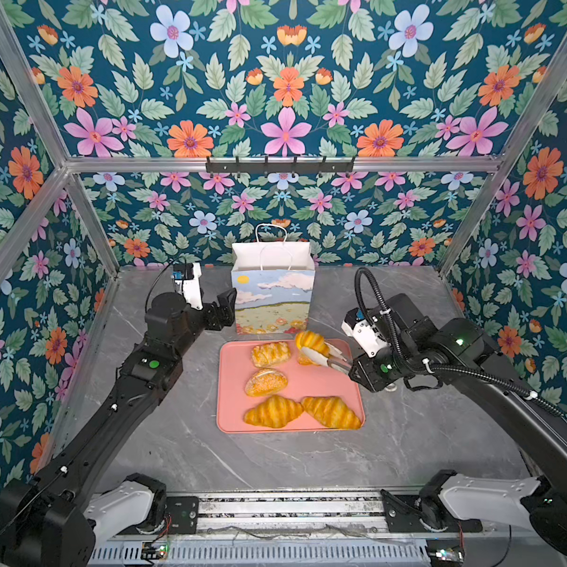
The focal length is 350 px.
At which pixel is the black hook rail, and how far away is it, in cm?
(266, 166), 94.0 cm
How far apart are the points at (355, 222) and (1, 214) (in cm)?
95.2
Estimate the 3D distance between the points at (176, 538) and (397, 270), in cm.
103.1
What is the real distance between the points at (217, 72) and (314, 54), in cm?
21.8
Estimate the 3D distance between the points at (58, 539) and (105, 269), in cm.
99.3
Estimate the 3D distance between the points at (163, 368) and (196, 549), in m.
0.443
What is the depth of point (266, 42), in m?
0.737
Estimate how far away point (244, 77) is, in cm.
79.0
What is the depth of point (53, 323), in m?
0.953
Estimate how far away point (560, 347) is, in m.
0.804
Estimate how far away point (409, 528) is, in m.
0.734
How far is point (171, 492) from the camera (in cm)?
81.0
